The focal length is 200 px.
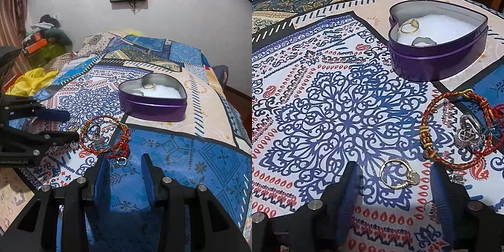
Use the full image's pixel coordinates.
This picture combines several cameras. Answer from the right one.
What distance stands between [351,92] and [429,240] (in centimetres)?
12.6

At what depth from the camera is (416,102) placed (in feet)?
0.497

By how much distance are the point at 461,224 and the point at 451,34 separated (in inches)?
6.34

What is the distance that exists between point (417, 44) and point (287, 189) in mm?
149

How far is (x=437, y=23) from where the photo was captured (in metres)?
0.179

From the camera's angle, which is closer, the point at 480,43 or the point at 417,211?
the point at 417,211

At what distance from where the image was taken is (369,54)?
0.637ft

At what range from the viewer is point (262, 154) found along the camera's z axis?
0.130 meters

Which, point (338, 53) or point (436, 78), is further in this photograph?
point (338, 53)

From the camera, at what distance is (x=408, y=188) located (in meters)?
0.118

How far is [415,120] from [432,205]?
0.204 ft

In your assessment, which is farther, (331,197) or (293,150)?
(293,150)

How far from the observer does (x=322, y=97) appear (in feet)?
0.546

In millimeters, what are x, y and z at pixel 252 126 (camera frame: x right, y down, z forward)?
(-106, 1, 145)

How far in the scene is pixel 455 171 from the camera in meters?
0.120

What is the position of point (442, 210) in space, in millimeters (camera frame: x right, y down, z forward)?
(30, 41, 86)

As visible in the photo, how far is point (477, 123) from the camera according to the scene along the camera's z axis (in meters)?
0.132
